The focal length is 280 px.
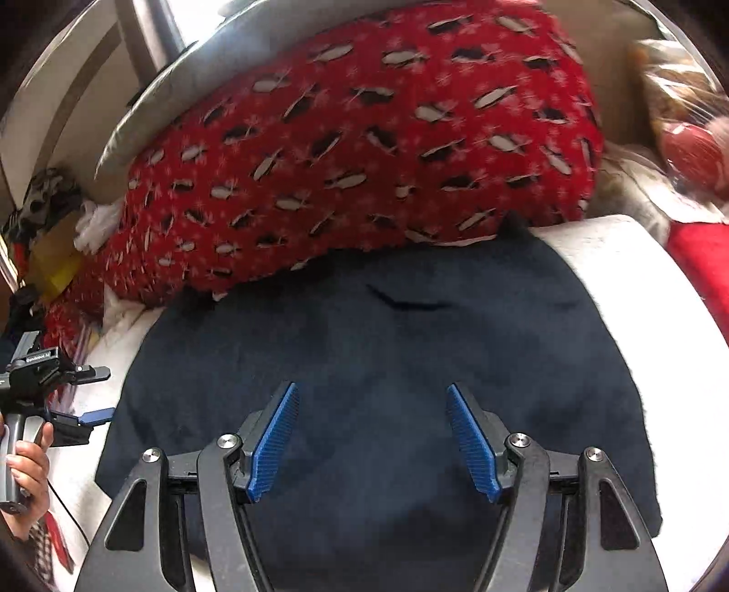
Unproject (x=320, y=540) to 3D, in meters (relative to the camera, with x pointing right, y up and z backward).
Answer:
(-0.026, -0.127, -0.111)

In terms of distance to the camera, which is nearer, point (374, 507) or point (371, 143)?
point (374, 507)

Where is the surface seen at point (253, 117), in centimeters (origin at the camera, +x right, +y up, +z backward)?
(-12.8, 20.9, -24.0)

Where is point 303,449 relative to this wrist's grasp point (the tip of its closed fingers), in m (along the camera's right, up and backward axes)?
(-0.042, -0.053, -0.028)

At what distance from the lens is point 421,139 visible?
25.2cm

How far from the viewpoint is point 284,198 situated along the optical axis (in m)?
0.31

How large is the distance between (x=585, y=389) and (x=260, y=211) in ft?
1.21

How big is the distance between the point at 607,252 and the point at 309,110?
356 mm

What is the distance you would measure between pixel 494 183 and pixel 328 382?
271 millimetres

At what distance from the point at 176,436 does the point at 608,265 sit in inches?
17.38

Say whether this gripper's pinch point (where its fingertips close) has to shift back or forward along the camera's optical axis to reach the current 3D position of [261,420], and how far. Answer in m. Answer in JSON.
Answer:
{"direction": "back", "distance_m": 0.035}

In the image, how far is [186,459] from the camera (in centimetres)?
6.7

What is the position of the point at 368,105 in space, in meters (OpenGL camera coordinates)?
(0.000, 0.204, -0.232)

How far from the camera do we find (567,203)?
270mm

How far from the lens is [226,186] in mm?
298

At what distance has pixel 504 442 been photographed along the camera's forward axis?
0.07 metres

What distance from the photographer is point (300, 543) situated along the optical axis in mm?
112

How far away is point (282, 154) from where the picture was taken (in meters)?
0.27

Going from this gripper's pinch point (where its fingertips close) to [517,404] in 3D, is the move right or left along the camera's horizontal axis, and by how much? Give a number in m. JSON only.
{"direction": "right", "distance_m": 0.082}

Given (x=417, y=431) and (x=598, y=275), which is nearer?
(x=417, y=431)

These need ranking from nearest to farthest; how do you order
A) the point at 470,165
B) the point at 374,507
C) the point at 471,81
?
the point at 374,507
the point at 471,81
the point at 470,165

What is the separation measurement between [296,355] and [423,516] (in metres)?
0.15

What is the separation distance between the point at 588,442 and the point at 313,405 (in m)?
0.17

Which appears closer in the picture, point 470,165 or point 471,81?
point 471,81

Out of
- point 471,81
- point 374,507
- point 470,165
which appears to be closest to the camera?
point 374,507

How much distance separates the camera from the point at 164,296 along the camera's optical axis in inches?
17.38

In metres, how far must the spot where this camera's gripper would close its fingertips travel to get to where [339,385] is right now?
0.06
